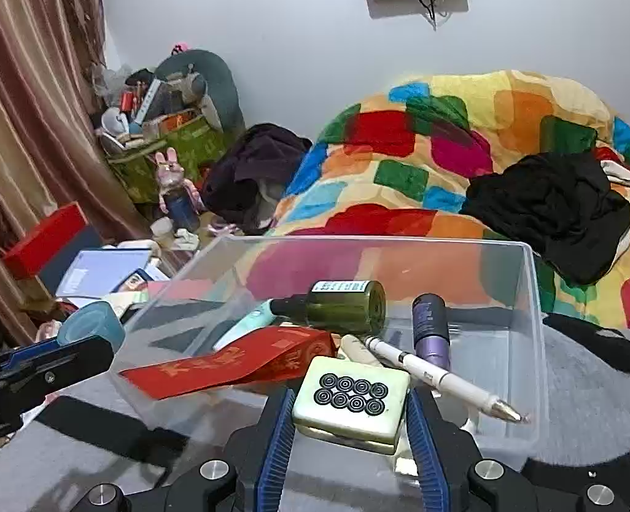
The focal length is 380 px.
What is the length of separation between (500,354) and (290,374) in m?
0.15

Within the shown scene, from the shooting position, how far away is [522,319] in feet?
0.68

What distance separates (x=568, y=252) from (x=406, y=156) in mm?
379

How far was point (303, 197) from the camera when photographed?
765 millimetres

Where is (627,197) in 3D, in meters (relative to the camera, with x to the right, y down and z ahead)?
(0.562, -0.130, 0.515)

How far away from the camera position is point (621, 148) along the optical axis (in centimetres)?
65.1

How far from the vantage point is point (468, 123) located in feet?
2.49

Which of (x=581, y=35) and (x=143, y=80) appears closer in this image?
(x=581, y=35)

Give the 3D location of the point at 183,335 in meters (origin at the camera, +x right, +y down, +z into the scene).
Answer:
(-0.106, 0.061, 0.288)

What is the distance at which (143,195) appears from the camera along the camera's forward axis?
185.3 cm

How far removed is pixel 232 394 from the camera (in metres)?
0.17

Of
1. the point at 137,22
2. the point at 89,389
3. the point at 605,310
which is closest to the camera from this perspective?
the point at 89,389

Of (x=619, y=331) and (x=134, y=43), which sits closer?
(x=619, y=331)

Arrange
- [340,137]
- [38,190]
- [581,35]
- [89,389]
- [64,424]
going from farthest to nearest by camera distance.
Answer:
[38,190], [581,35], [340,137], [89,389], [64,424]

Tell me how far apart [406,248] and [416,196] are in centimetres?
45.5

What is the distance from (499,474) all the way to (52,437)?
352 mm

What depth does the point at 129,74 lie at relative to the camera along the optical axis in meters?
1.81

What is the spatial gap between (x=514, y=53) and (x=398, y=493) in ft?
5.57

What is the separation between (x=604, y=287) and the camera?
422 millimetres

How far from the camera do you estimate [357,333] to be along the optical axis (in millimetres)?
276

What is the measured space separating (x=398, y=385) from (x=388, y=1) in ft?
5.59

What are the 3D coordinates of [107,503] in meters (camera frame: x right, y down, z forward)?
(-0.046, 0.050, 0.059)

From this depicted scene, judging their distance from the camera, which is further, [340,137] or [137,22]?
[137,22]
